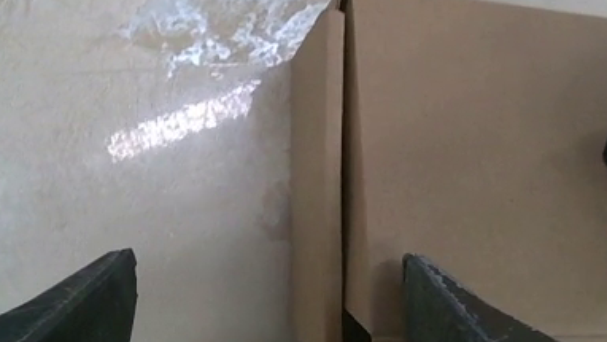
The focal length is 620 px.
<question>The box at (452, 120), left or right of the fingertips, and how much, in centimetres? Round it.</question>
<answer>Right: 5 centimetres.</answer>
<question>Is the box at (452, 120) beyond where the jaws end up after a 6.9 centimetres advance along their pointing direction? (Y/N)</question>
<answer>N.</answer>
